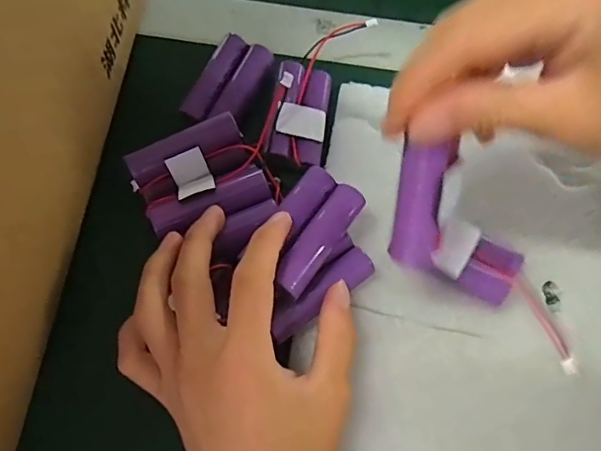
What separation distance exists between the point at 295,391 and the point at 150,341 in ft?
0.23

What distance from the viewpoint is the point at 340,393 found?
0.23 m

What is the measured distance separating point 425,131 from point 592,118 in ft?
0.17

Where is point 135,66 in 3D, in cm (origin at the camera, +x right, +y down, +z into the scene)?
(-11.2, -10.8, 33.6)

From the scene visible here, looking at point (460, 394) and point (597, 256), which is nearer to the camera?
point (460, 394)

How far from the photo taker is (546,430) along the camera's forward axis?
0.26 m

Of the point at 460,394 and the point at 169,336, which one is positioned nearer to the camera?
the point at 169,336

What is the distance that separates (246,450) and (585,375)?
18.5 centimetres

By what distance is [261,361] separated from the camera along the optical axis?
211 mm

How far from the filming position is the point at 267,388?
0.21 meters

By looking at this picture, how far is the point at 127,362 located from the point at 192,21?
0.782ft

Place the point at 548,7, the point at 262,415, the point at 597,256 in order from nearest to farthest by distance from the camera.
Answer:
1. the point at 548,7
2. the point at 262,415
3. the point at 597,256

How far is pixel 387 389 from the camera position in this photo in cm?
25.6

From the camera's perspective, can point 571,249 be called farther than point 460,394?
Yes

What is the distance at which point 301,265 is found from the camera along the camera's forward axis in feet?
0.80

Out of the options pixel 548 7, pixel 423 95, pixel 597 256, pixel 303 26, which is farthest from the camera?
pixel 303 26

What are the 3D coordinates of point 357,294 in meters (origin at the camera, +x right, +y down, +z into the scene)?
(0.032, 0.038, 0.271)

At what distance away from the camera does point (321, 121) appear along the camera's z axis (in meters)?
0.30

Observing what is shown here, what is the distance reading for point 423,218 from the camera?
0.650 ft

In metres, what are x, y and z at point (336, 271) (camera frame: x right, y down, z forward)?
(0.019, 0.025, 0.263)

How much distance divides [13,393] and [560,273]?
296mm

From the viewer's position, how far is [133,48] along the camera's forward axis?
0.34 meters

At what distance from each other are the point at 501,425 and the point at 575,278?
0.09m
